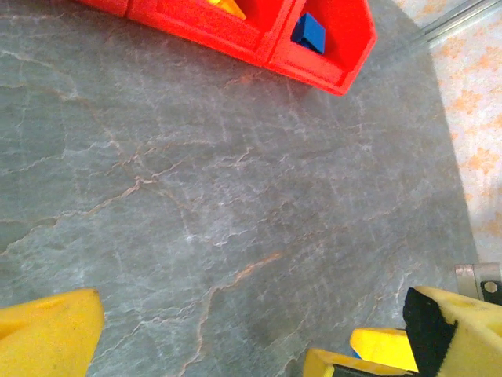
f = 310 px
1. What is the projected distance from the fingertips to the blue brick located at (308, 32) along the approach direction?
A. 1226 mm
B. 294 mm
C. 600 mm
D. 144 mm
B
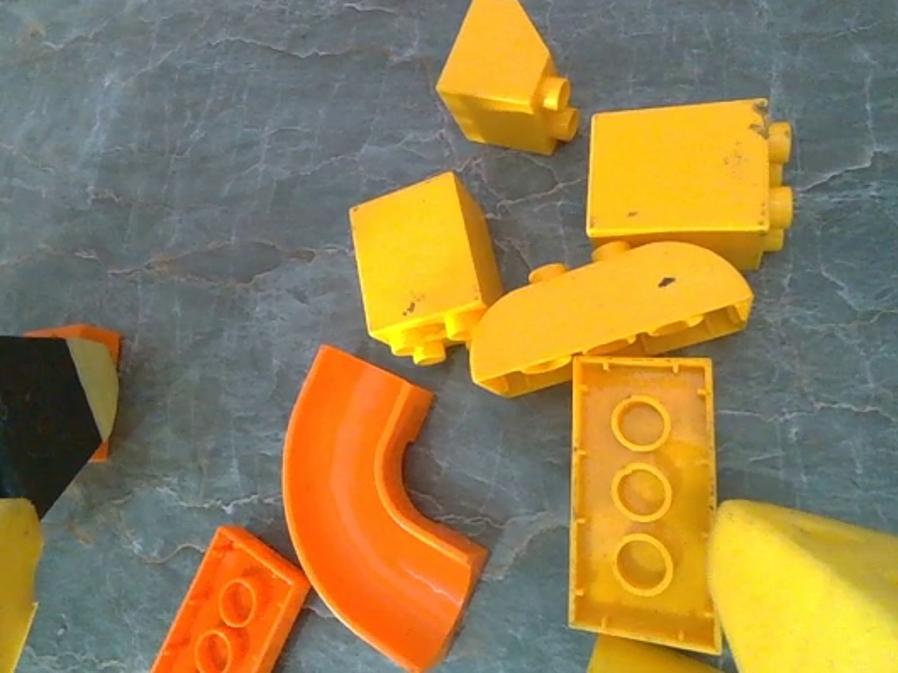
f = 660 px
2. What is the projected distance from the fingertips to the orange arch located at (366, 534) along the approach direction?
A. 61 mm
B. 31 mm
A
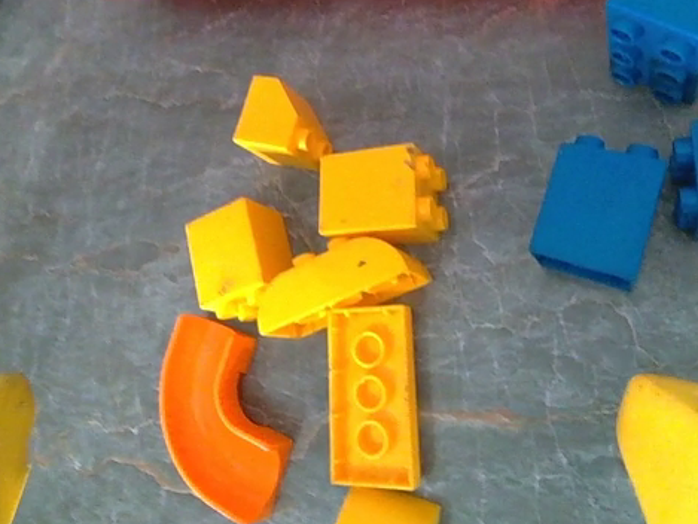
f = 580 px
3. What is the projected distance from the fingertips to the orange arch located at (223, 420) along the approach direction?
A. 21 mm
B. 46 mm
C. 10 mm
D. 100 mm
D
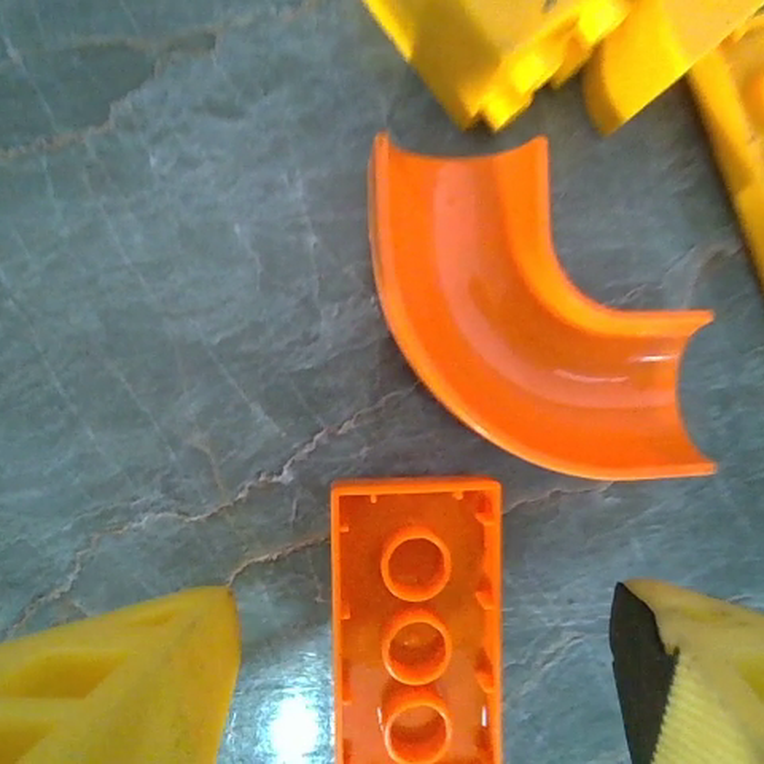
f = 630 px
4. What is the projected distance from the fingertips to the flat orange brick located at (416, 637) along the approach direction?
18 mm
